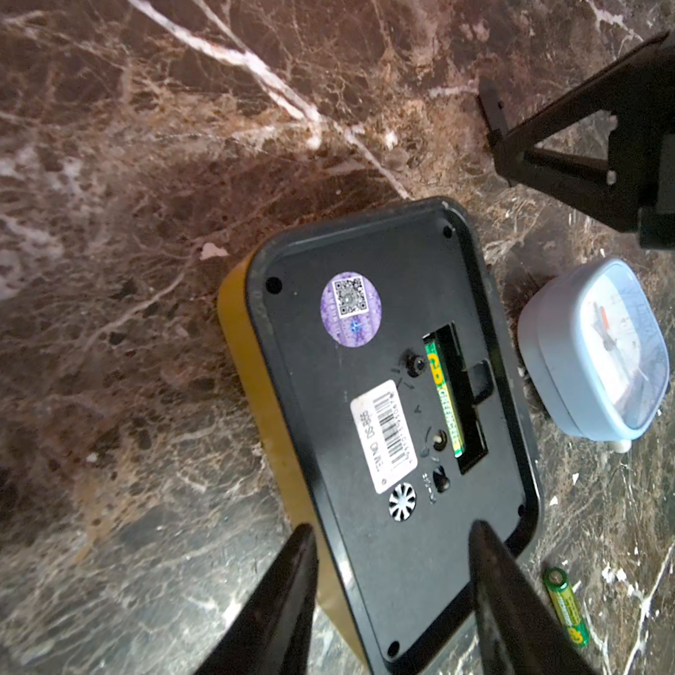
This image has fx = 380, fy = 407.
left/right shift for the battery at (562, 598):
right by 104 millimetres
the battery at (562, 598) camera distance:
227 millimetres
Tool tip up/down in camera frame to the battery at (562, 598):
down
